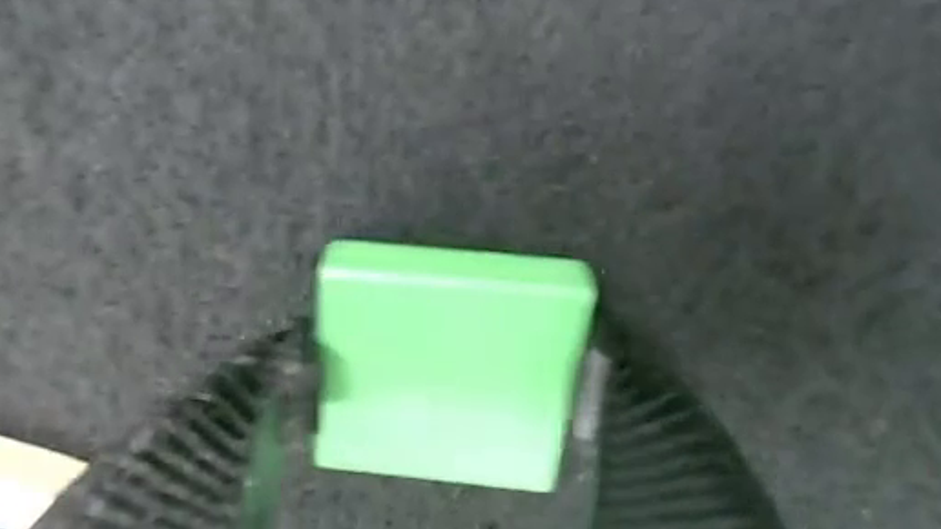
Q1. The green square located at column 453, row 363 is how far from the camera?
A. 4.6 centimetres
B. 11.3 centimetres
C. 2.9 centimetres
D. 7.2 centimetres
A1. B.

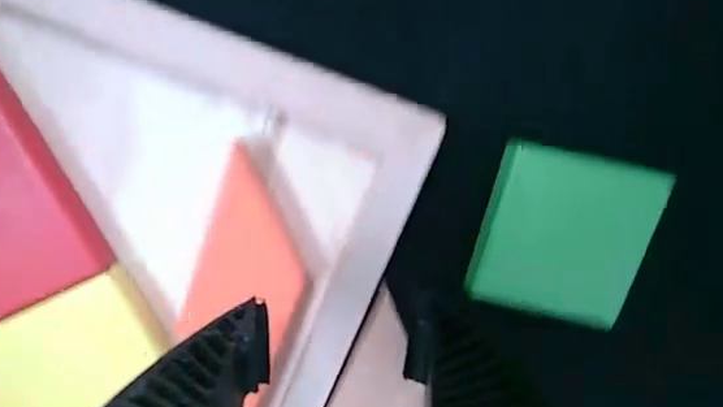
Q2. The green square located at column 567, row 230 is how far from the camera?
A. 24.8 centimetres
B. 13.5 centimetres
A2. B.

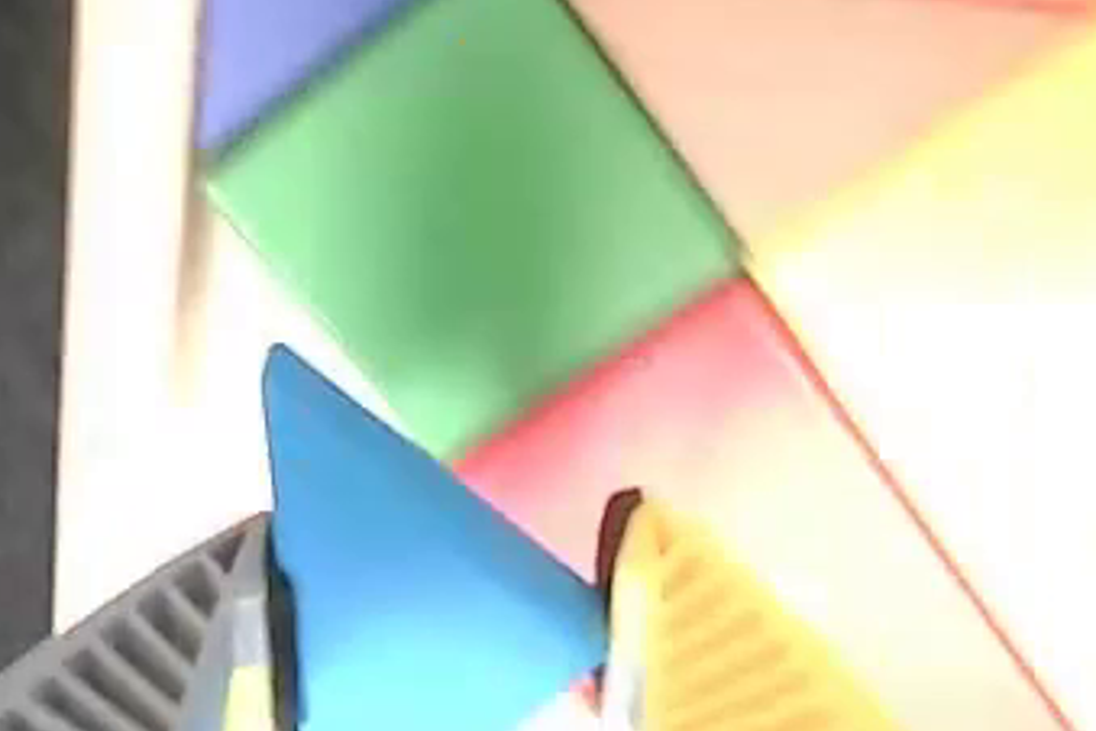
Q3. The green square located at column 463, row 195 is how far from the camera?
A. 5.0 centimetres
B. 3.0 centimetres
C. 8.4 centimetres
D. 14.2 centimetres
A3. D.

